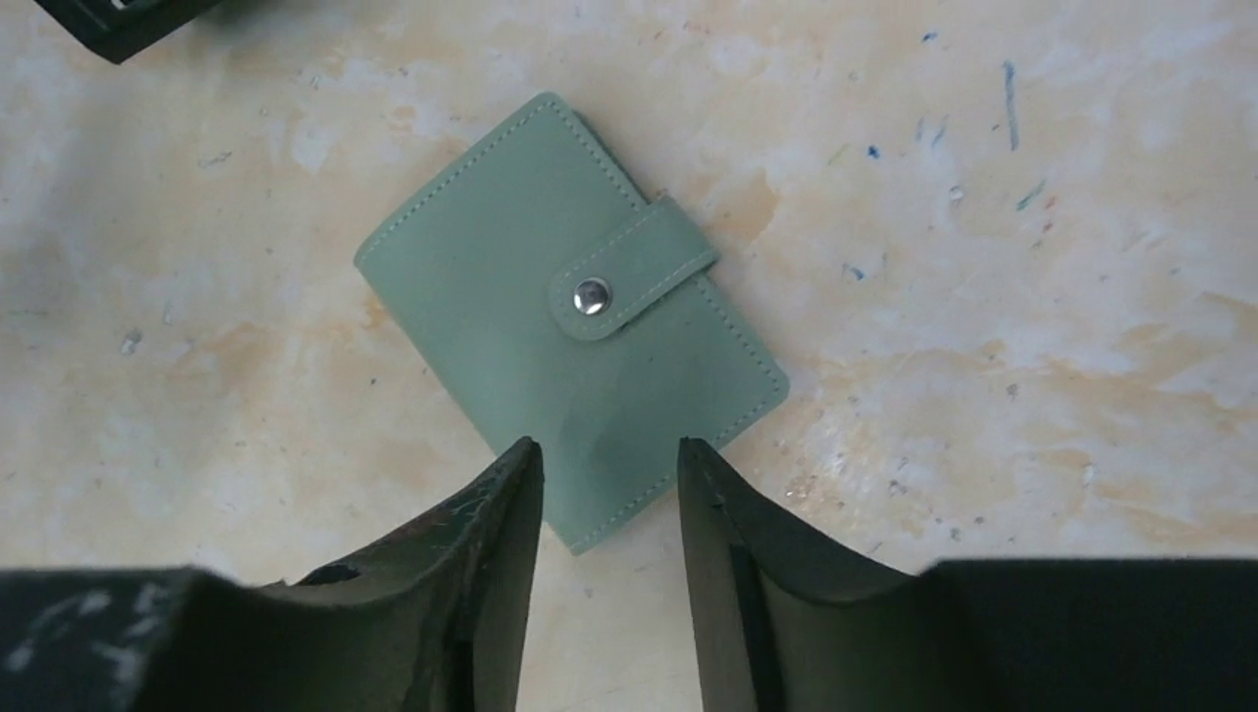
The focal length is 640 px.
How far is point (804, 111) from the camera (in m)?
0.18
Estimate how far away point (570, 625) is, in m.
0.19
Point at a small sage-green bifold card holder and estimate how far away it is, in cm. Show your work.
Location: (561, 310)
Opposite edges: (459, 402), (694, 223)
Size in the image = √((694 - 459)² + (402 - 223)²) = 295 px
Real size ≈ 8.0 cm
Distance = focal length · real size / size in the image = 640 · 8.0 / 295 = 17.4 cm
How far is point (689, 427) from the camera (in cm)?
16.7
